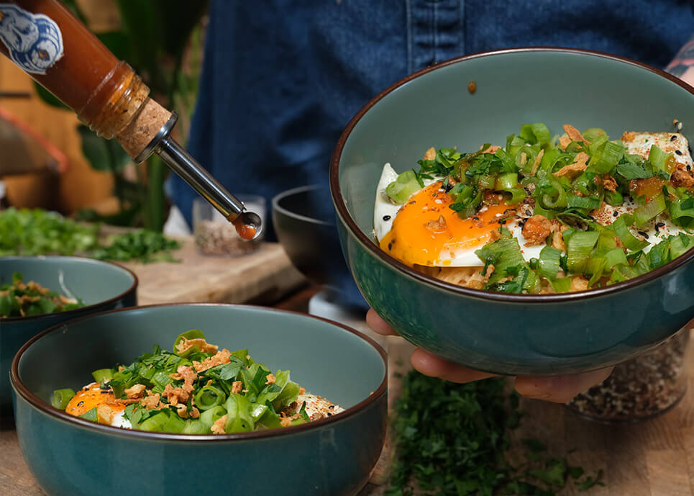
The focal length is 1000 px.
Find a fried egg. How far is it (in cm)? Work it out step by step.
Position in the image: (439, 227)
Opposite edges: (375, 217), (541, 247)
Span in pixels = √((541 - 375)² + (247 - 217)²) = 169 px
Real span ≈ 7.6 cm
Depth = focal length × real span / span in pixels = 1000 × 7.6 / 169 = 45.0 cm
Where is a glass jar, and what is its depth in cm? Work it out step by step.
Position in the image: (640, 385)
Opposite edges: (582, 415), (686, 356)
Span in pixels = √((686 - 582)² + (415 - 356)²) = 120 px
Real span ≈ 6.6 cm
Depth = focal length × real span / span in pixels = 1000 × 6.6 / 120 = 55.0 cm
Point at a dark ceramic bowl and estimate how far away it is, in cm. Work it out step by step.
Position in the image: (314, 242)
Opposite edges: (288, 190), (356, 311)
Span in pixels = √((356 - 288)² + (311 - 190)²) = 139 px
Real span ≈ 8.7 cm
Depth = focal length × real span / span in pixels = 1000 × 8.7 / 139 = 62.6 cm
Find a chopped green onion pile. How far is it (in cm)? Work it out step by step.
Position in the image: (200, 390)
Opposite edges: (53, 392), (301, 392)
Span in pixels = 301 - 53 = 248 px
Real span ≈ 10.8 cm
Depth = focal length × real span / span in pixels = 1000 × 10.8 / 248 = 43.5 cm
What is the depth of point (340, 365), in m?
0.492
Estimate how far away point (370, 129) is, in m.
0.493
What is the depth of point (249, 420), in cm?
40.7
